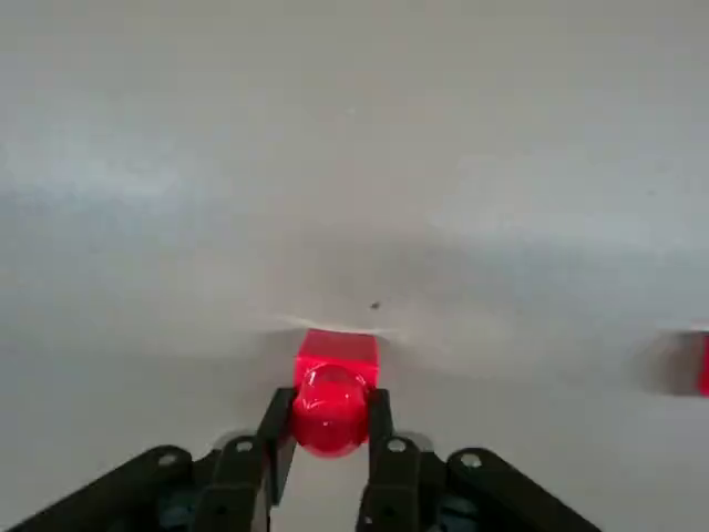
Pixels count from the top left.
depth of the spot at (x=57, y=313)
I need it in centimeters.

18.8 centimeters, roughly.

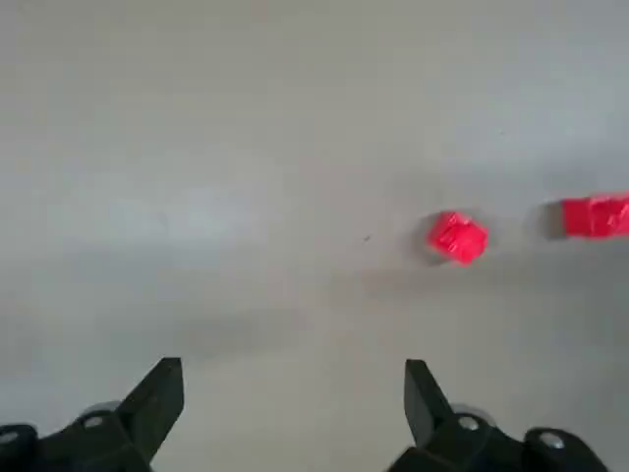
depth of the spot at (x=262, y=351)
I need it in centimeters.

36.8 centimeters, roughly.

